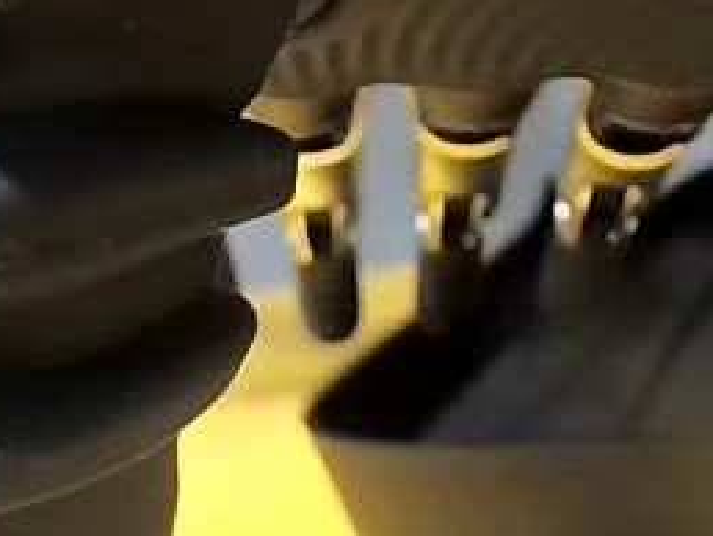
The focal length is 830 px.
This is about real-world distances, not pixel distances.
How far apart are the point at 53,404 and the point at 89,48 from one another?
2.3 centimetres

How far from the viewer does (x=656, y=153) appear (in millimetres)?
124

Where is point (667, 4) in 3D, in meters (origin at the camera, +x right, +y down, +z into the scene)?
(0.029, -0.024, 0.082)

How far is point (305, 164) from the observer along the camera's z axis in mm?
132

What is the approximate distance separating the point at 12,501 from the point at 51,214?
0.020 m

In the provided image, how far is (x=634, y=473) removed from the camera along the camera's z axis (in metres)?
0.121

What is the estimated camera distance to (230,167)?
0.207 ft

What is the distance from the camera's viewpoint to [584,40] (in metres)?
0.088

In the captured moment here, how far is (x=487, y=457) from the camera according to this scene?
132 mm

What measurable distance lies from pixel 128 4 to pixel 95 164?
0.010m

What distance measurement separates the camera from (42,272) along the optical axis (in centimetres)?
5.3

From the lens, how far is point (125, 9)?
0.180ft

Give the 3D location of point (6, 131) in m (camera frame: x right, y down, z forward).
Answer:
(-0.021, -0.008, 0.052)

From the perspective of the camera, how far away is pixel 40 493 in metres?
0.056

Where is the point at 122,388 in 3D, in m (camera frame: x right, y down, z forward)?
(-0.017, 0.009, 0.059)

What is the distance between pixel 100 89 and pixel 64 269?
1.2cm
